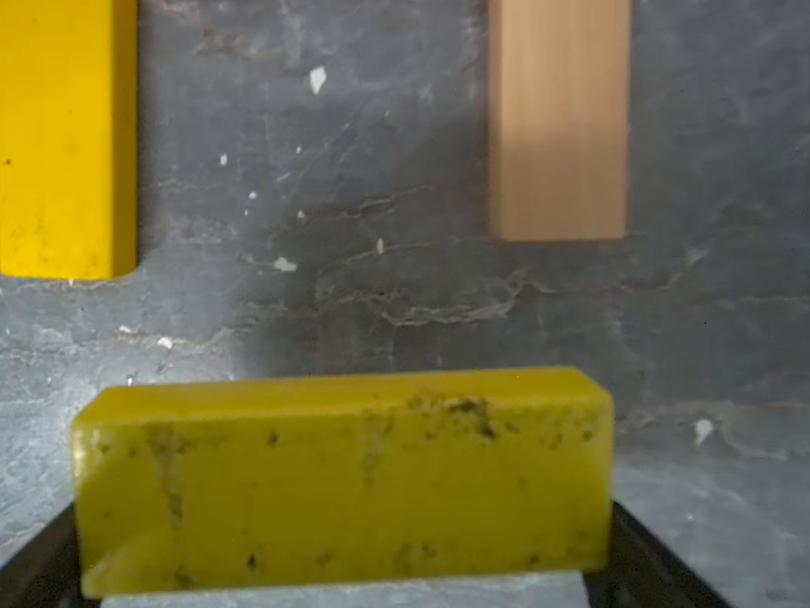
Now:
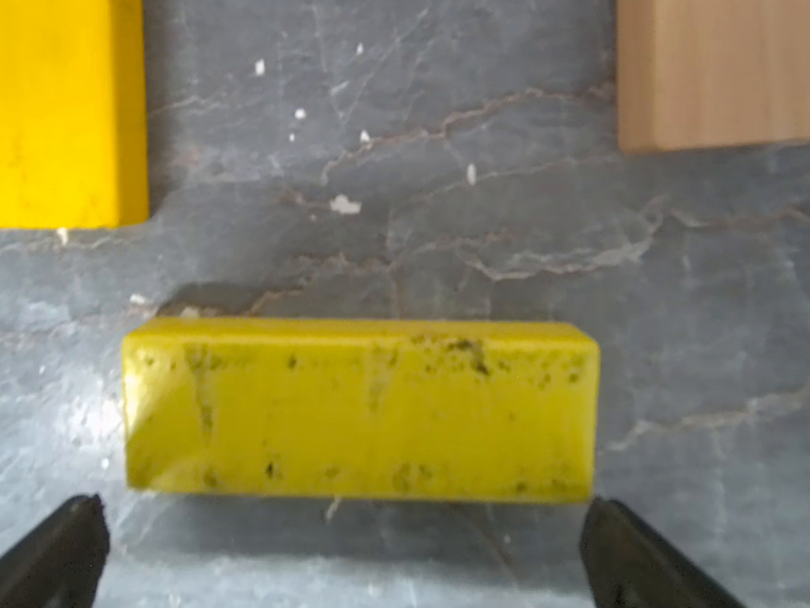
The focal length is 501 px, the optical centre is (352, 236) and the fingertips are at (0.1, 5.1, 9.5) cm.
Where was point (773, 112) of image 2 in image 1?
[584, 219]
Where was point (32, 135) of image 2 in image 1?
[51, 211]
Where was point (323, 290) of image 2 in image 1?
[267, 328]
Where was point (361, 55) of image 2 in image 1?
[299, 154]
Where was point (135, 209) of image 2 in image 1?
[125, 264]
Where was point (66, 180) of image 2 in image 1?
[75, 244]
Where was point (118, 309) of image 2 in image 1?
[110, 336]
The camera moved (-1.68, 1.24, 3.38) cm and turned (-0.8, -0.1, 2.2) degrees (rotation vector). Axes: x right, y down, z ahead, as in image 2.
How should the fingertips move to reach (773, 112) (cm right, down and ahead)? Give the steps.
Same point in image 1: (584, 219)
Lens distortion: small
Without the rotation = (584, 219) rotated by (0.8, 0.1, -2.2) degrees = (584, 203)
Disparity in x = 584 - 773 = -189 px
Pixels from centre = 584 - 352 = 232 px
Depth = (focal length * move right - pixels from centre * move ahead) / disparity = (501 * (-1.68) - 232 * 3.38) / (-189) = (-841.68 - 784.16) / (-189) = -1625.84 / (-189) = 8.6 cm
Right of the camera = (x - centre x) * depth / focal length = (773 - 352) * 8.6 / 501 = 7.2 cm
Down from the camera = (y - centre y) * depth / focal length = (112 - 236) * 8.6 / 501 = -2.1 cm
Offset = (right, down, depth) - fingertips = (7.2, -2.1, 8.6) - (0.1, 5.1, 9.5) = (7.1, -7.2, -0.9) cm
If I closed now, would that point be between the fingertips? no
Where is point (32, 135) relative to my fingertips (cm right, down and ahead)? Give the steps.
Same point in image 1: (51, 211)
Lens distortion: small
Without the rotation = (51, 211) rotated by (0.8, 0.1, -2.2) degrees = (51, 216)
Disparity in y = 216 - 135 = 81 px
Pixels from centre = 216 - 236 = -20 px
Depth = (focal length * move down - pixels from centre * move ahead) / disparity = (501 * 1.24 - (-20) * 3.38) / 81 = (621.24 - (-67.6)) / 81 = 688.84 / 81 = 8.5 cm
Right of the camera = (x - centre x) * depth / focal length = (32 - 352) * 8.5 / 501 = -5.4 cm
Down from the camera = (y - centre y) * depth / focal length = (135 - 236) * 8.5 / 501 = -1.7 cm
Offset = (right, down, depth) - fingertips = (-5.4, -1.7, 8.5) - (0.1, 5.1, 9.5) = (-5.5, -6.8, -1.0) cm
If I closed now, would that point be between the fingertips? no
